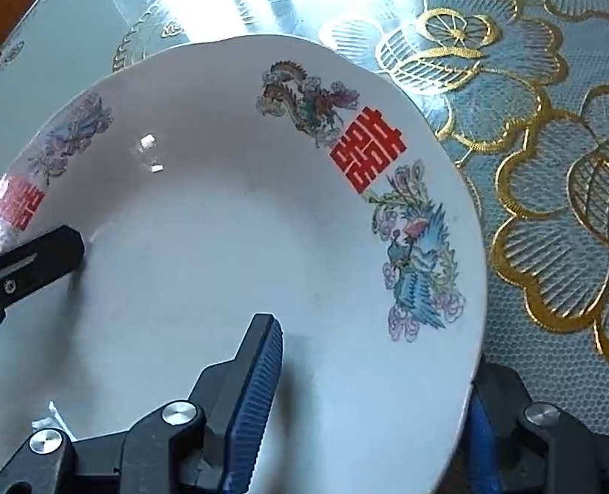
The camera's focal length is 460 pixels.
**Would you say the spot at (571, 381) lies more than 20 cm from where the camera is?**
no

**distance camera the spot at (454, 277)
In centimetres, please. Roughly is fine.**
10

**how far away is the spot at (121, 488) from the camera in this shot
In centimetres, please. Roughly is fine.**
6

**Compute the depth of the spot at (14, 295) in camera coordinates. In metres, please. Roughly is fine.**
0.14

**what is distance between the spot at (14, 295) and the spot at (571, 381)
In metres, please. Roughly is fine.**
0.19

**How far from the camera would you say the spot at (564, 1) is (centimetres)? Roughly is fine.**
17

